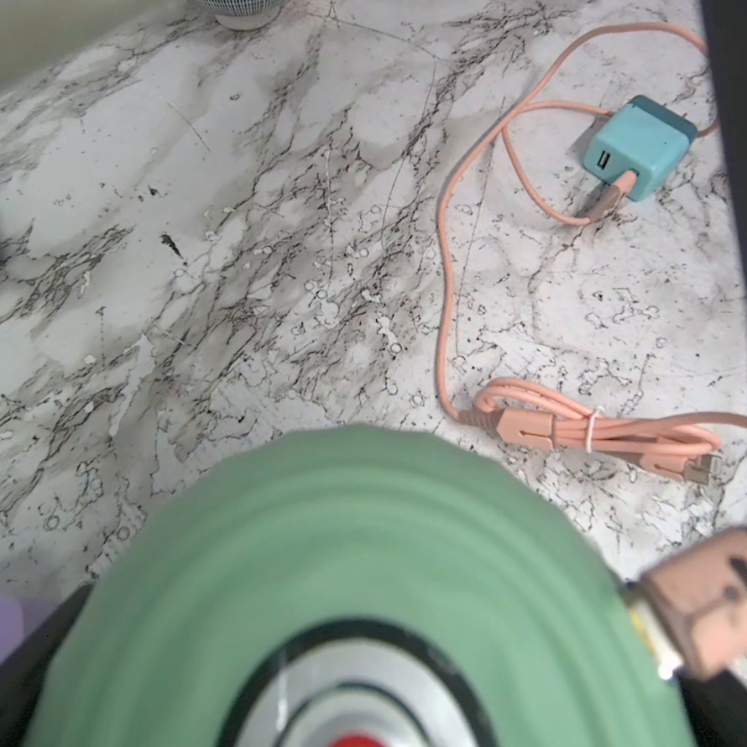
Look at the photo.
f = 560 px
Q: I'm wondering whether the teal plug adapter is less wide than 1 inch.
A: Nope.
